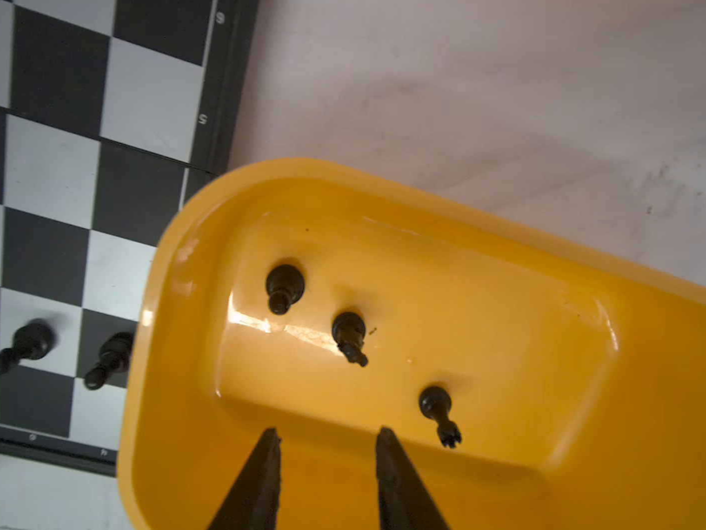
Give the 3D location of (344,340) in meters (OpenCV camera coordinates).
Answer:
(-0.005, 0.033, 0.158)

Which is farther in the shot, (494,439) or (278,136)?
(494,439)

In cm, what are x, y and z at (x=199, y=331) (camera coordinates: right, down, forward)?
(-7.6, 3.0, 15.9)

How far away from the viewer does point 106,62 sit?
12.1 cm

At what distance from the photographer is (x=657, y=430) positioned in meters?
0.181

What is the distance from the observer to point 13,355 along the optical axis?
0.131m

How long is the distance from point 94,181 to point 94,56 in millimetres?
45

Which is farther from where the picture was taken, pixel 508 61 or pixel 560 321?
pixel 560 321

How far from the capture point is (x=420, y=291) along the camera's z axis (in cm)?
18.0

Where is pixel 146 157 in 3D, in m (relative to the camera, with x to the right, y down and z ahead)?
(-0.086, -0.042, 0.132)

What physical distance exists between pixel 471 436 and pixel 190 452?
15.7 centimetres

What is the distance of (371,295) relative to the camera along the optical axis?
177 millimetres

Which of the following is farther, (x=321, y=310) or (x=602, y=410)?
(x=602, y=410)

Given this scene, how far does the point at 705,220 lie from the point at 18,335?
1.127ft

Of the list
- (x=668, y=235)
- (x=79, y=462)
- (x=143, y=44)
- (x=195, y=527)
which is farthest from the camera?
(x=668, y=235)

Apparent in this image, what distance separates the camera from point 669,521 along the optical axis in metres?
0.169

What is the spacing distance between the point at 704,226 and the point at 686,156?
0.127ft

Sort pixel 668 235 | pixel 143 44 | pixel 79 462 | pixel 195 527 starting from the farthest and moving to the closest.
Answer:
pixel 668 235
pixel 79 462
pixel 195 527
pixel 143 44

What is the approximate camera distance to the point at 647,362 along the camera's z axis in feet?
0.619

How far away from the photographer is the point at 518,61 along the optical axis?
160mm

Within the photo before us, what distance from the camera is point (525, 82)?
0.534ft

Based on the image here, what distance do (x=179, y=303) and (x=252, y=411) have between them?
0.094m

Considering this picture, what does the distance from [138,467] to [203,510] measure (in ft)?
0.144
